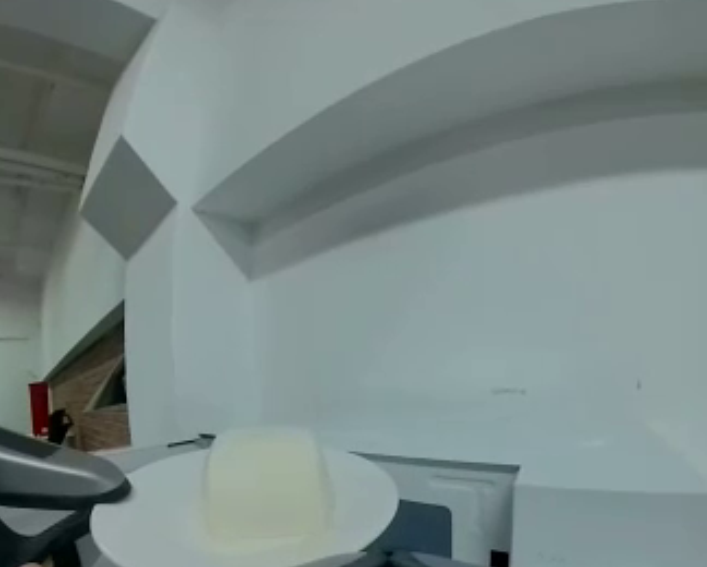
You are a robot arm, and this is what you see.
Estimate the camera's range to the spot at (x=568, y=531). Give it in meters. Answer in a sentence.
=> The distance between the lens and the spot at (x=568, y=531) is 0.094 meters.
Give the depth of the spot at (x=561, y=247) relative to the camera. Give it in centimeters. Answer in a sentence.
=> Seen from the camera, the spot at (x=561, y=247) lies at a depth of 41.2 centimeters.
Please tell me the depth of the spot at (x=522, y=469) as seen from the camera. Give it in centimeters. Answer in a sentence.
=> Along the camera's viewing axis, the spot at (x=522, y=469) is 13.1 centimeters out.
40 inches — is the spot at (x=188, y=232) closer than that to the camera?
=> yes
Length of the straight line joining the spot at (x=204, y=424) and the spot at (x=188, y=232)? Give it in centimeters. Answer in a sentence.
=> distance from the spot at (x=204, y=424) to the spot at (x=188, y=232) is roughly 41.9 centimeters
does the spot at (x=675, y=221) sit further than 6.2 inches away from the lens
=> yes
